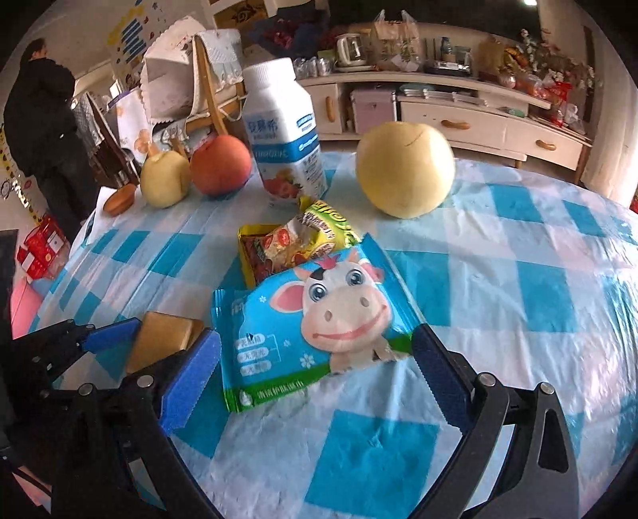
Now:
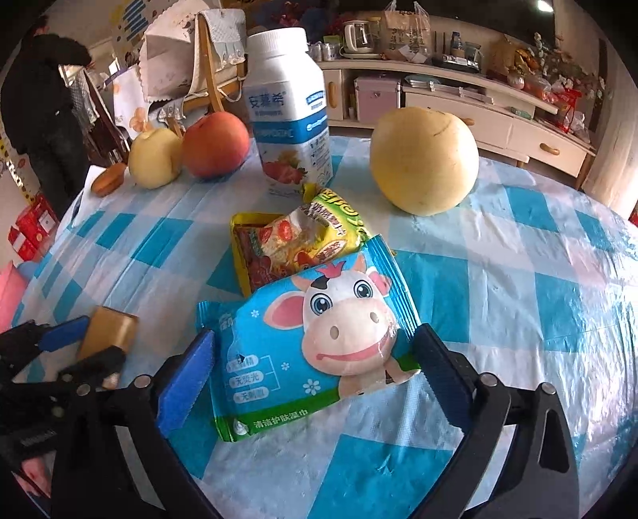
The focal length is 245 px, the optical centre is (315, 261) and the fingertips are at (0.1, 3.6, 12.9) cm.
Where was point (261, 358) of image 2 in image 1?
[267, 336]
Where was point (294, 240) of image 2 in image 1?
[291, 244]
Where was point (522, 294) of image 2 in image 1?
[504, 280]
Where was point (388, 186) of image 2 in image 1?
[373, 194]
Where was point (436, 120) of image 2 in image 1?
[408, 131]
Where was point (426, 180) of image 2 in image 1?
[405, 186]
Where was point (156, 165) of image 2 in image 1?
[167, 185]
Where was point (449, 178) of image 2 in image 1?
[426, 183]
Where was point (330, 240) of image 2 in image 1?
[322, 243]
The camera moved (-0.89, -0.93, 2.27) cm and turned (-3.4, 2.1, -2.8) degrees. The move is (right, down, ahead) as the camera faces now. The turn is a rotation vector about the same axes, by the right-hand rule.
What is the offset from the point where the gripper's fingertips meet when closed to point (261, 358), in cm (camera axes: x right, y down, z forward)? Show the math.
Same point in image 1: (267, 336)
Lens distortion: small
With the camera's turn undone = (267, 336) rotated by (3.4, -2.1, 2.8) degrees = (255, 318)
Shift in y = 318 − 358 = -40 px
Pixels from centre = 318 − 261 = 57 px
Depth = (focal length × move down − pixels from centre × move ahead) ÷ shift = (245 × (-0.93) − 57 × 2.27) ÷ (-40) = (-227.85 − 129.39) ÷ (-40) = -357.24 ÷ (-40) = 8.9 cm
Right of the camera ≈ -2.1 cm
Down from the camera ≈ 3.8 cm
From the fingertips = (right, down, depth) − fingertips = (-2.1, 3.8, 8.9) − (0.1, 3.6, 12.9) = (-2.2, 0.2, -4.0) cm
Is that point where the fingertips would close? maybe
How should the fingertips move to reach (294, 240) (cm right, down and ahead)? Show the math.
Same point in image 1: (291, 244)
Lens distortion: small
With the camera's turn undone = (291, 244) rotated by (3.4, -2.1, 2.8) degrees = (283, 228)
Shift in y = 228 − 240 = -12 px
Pixels from centre = 228 − 261 = -33 px
Depth = (focal length × move down − pixels from centre × move ahead) ÷ shift = (245 × (-0.93) − (-33) × 2.27) ÷ (-12) = (-227.85 − (-74.91)) ÷ (-12) = -152.94 ÷ (-12) = 12.7 cm
Right of the camera = (x − centre x) × depth ÷ focal length = (294 − 315) × 12.7 ÷ 245 = -1.1 cm
Down from the camera = (y − centre y) × depth ÷ focal length = (240 − 261) × 12.7 ÷ 245 = -1.1 cm
From the fingertips = (right, down, depth) − fingertips = (-1.1, -1.1, 12.7) − (0.1, 3.6, 12.9) = (-1.2, -4.7, -0.2) cm
Is that point where the fingertips would close? no
